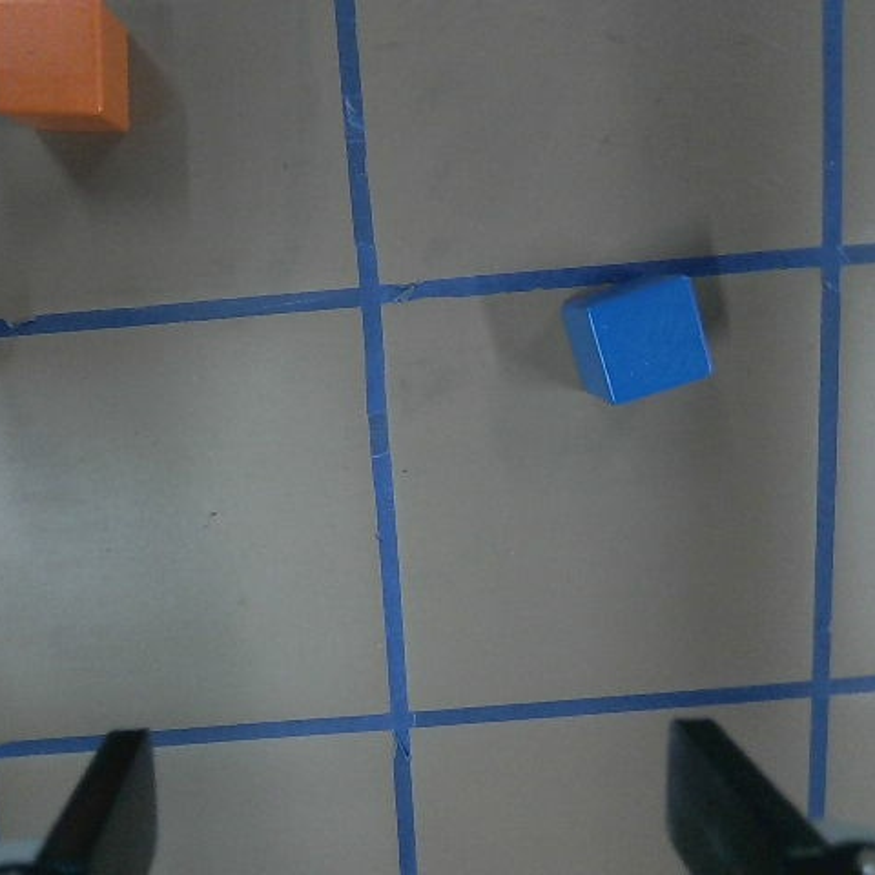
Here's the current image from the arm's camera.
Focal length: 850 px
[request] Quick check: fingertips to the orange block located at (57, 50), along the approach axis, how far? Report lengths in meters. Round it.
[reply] 0.23
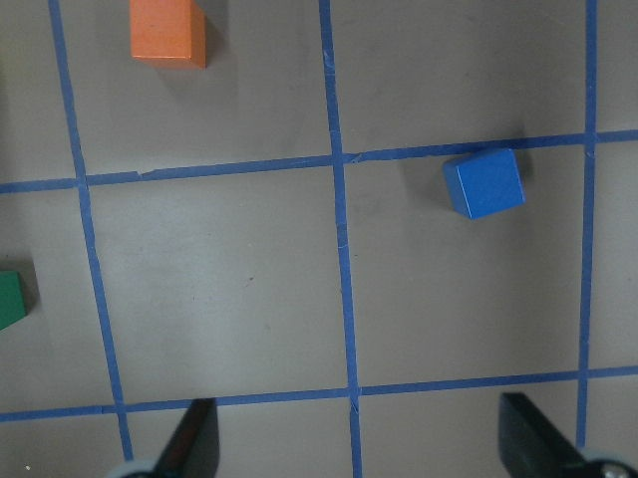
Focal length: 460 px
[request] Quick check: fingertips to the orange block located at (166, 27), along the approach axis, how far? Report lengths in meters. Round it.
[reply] 0.23
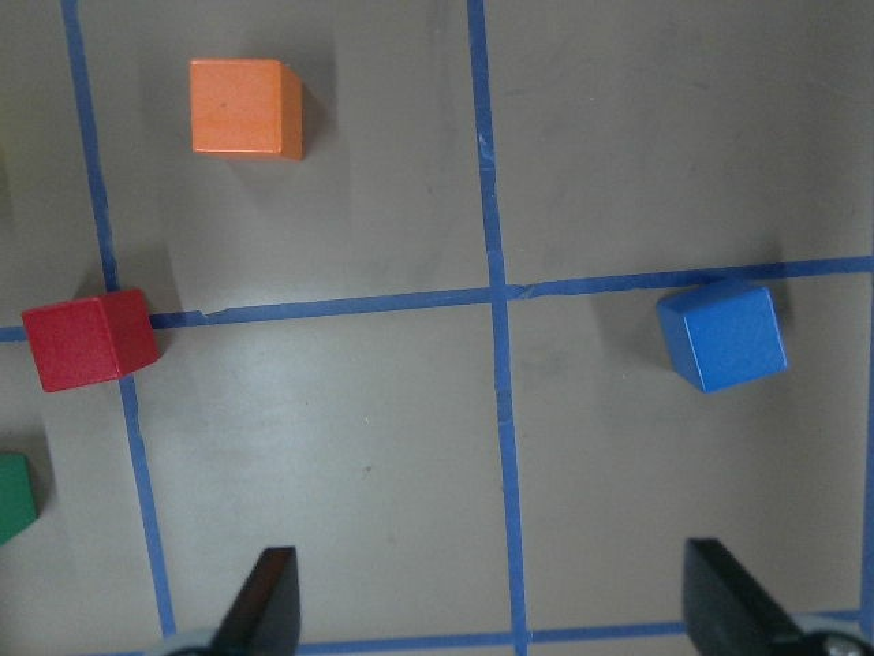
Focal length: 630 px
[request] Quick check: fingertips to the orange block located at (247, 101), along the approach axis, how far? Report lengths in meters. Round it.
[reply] 0.19
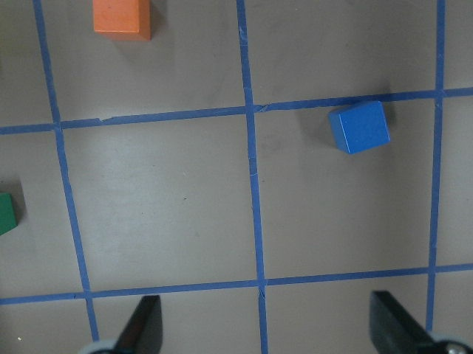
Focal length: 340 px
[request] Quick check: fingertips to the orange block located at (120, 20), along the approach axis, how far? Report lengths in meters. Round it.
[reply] 0.22
